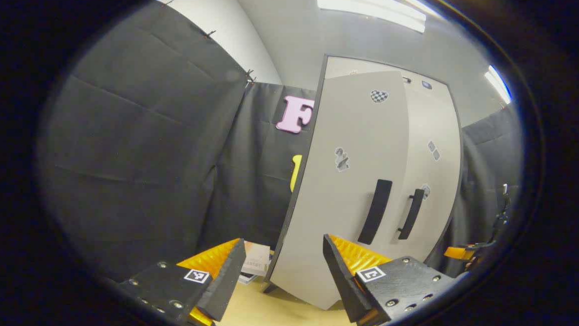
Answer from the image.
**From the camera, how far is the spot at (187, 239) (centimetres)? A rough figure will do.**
Looks like 85 cm.

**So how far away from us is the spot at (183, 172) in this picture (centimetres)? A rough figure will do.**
Depth: 85 cm.

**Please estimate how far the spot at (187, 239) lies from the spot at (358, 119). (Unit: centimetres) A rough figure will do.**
128 cm or so.

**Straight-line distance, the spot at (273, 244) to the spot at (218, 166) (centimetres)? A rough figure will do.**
Best guess: 78 cm.

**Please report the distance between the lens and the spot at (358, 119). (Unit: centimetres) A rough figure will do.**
Roughly 44 cm.

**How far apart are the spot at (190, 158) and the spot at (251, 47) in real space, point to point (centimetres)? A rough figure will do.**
Around 173 cm.

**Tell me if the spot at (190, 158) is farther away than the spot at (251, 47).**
No

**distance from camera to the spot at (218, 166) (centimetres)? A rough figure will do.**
Roughly 114 cm.

